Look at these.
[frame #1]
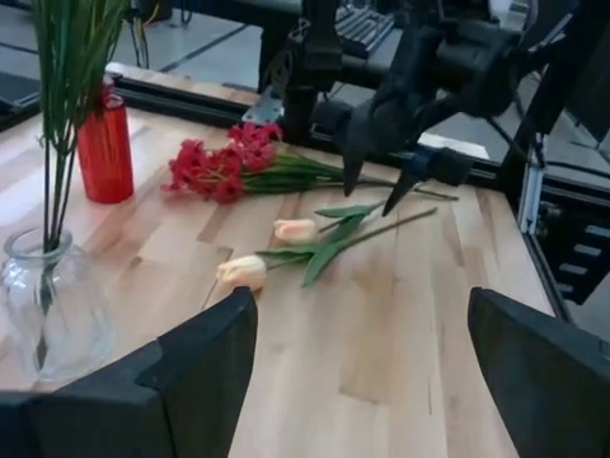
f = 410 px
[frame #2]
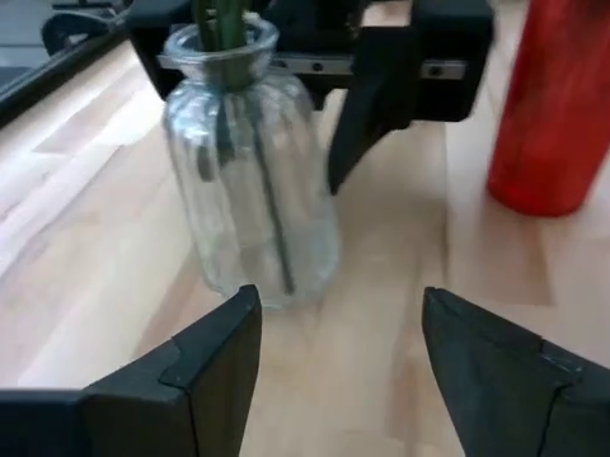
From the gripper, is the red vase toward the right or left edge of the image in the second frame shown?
right
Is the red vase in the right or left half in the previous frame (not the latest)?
left
